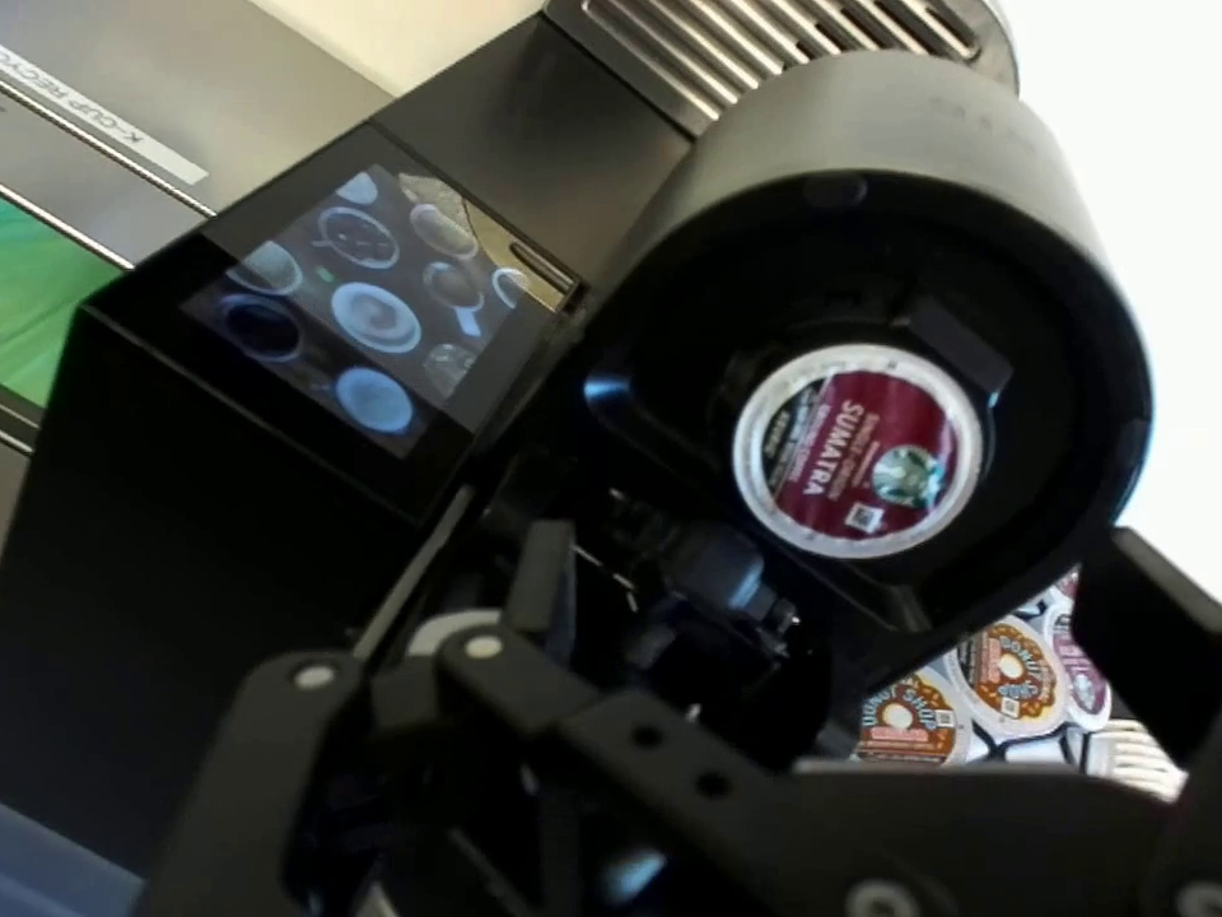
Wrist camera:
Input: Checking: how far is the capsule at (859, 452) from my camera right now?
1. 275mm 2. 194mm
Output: 2
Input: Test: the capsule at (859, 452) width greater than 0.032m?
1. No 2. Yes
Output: 2
